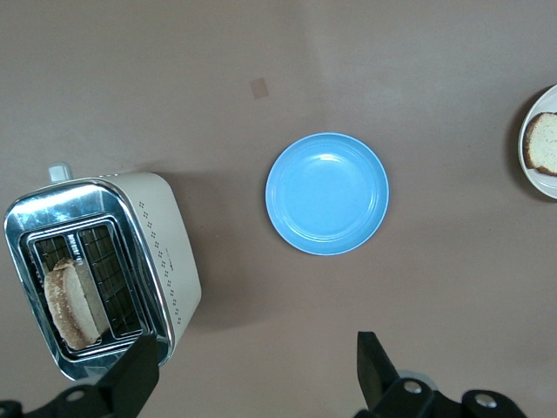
Depth estimate for the spot at [364, 345], please. Give it in inches.
5.4 inches

In this picture, how far from the camera is the spot at [63, 233]? Give it in inches.
15.1 inches

Distance of the spot at [23, 279] relative to the spot at [63, 233]? Give it in inches.
3.1 inches

